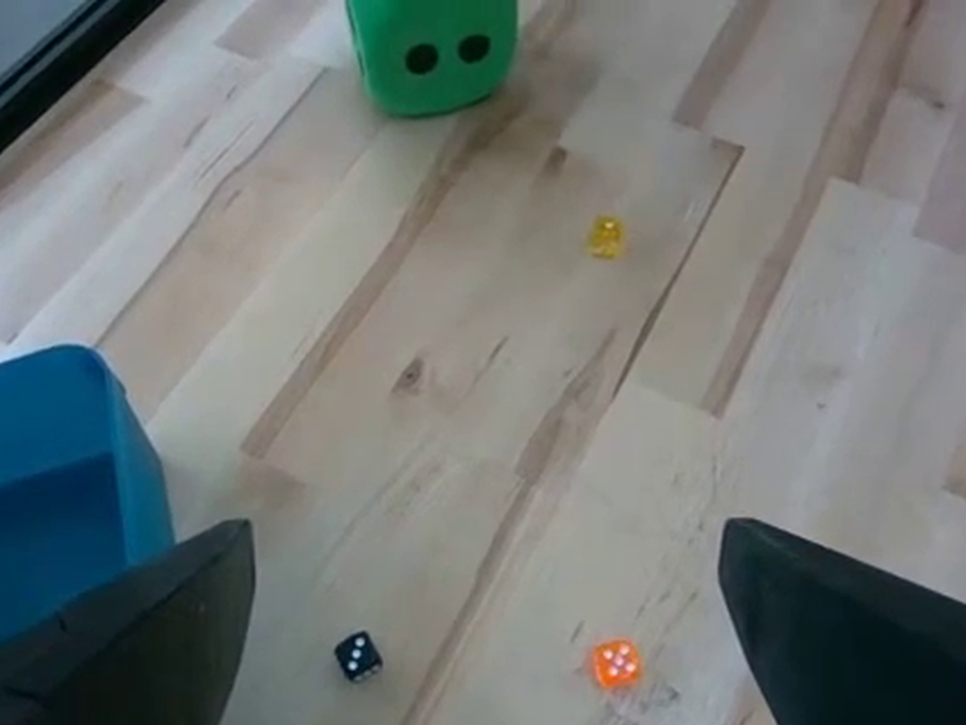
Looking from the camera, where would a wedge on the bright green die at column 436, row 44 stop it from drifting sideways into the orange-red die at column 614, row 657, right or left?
Right
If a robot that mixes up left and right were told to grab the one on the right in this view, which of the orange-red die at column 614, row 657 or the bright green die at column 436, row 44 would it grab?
The bright green die
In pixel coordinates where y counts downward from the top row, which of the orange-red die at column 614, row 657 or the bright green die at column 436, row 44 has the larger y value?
The orange-red die
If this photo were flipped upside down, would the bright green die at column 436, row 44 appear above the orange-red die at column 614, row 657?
No
